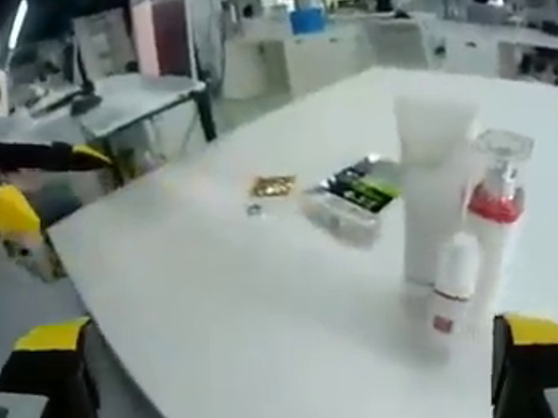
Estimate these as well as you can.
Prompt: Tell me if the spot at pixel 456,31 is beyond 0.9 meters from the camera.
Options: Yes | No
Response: Yes

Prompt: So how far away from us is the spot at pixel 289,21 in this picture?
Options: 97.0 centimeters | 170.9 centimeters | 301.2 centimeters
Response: 301.2 centimeters

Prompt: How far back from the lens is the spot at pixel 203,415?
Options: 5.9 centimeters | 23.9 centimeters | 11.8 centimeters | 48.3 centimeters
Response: 23.9 centimeters

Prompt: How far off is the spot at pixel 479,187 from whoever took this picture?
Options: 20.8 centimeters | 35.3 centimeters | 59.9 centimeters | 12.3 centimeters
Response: 20.8 centimeters

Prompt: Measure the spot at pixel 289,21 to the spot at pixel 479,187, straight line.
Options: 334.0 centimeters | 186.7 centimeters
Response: 334.0 centimeters

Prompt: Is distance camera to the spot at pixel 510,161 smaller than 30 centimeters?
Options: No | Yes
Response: Yes

